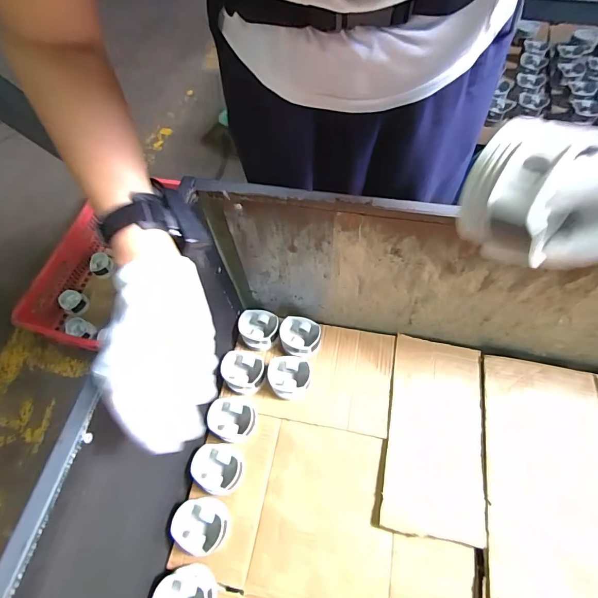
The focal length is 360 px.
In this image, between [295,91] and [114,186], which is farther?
[295,91]

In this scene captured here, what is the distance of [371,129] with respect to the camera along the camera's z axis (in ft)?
1.417

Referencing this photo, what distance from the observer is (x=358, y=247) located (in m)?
0.503

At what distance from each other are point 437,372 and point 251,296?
1.233 ft

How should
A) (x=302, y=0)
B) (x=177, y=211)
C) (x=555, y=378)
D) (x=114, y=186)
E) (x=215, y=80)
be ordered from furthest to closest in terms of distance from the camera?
1. (x=215, y=80)
2. (x=555, y=378)
3. (x=177, y=211)
4. (x=114, y=186)
5. (x=302, y=0)

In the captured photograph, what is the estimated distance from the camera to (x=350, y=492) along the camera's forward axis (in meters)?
0.591

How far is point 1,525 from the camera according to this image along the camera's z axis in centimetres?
89.0

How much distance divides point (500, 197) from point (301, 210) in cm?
27.5

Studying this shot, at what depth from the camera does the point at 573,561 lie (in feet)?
1.736

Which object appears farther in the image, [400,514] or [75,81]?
[400,514]

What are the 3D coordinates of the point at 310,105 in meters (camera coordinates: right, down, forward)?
(0.012, -0.217, 0.406)

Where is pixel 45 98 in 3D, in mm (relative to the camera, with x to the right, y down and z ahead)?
(-214, -168, 305)

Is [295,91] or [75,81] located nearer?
[75,81]

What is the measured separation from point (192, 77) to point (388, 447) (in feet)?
5.803

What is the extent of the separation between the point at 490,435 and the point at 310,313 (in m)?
0.378

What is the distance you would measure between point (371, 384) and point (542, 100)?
941 mm

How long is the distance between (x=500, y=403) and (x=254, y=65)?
2.111 feet

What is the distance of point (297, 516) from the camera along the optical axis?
1.901ft

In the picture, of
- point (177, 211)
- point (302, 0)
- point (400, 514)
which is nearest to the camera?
point (302, 0)

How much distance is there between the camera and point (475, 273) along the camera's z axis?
1.658 ft

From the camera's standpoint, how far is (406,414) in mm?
639

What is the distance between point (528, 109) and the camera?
0.986 meters

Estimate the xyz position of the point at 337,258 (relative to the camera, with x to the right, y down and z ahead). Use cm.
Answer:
(5.8, -6.0, 53.6)
